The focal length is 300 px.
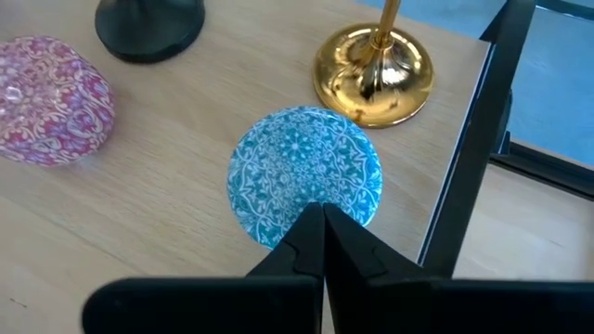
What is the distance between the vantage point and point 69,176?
0.17 metres

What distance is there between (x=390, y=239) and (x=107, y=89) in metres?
0.17

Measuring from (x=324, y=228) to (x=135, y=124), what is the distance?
0.14 metres

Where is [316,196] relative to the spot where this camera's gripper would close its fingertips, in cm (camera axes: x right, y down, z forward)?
(-0.3, -0.6, 0.9)

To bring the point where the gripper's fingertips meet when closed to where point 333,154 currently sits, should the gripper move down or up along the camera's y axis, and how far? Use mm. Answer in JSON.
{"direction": "up", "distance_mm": 23}

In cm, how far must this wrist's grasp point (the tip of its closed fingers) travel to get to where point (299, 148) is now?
3.0

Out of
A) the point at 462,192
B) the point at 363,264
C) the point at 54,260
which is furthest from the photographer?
the point at 54,260

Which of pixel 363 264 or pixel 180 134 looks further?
pixel 180 134

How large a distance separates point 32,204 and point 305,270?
0.18 m

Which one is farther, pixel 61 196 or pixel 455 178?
pixel 61 196

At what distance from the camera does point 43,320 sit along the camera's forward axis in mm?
146

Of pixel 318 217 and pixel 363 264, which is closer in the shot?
pixel 363 264

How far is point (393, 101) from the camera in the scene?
0.16m

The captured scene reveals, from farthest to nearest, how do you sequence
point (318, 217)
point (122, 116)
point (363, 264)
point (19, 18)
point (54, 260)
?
point (19, 18) > point (122, 116) > point (54, 260) > point (318, 217) > point (363, 264)

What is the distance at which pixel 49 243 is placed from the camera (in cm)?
15.6

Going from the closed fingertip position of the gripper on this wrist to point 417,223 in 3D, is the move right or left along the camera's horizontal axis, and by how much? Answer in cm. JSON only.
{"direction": "right", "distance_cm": 5.0}

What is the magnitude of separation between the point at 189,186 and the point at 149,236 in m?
0.03

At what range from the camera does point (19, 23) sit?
20.2 cm

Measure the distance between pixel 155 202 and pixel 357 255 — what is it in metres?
0.13

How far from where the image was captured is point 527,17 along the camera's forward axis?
14.1 cm

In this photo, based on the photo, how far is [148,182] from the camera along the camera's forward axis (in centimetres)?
16.4

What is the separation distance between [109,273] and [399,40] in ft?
0.64

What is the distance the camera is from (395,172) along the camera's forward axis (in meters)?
0.16

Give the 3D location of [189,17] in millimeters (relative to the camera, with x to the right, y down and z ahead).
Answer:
(-65, -90, 184)

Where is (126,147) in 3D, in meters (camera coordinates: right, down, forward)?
(-0.096, -0.009, 0.170)

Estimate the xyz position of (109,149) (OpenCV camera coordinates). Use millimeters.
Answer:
(-106, -8, 170)

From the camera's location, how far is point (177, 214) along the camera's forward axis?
0.16 m
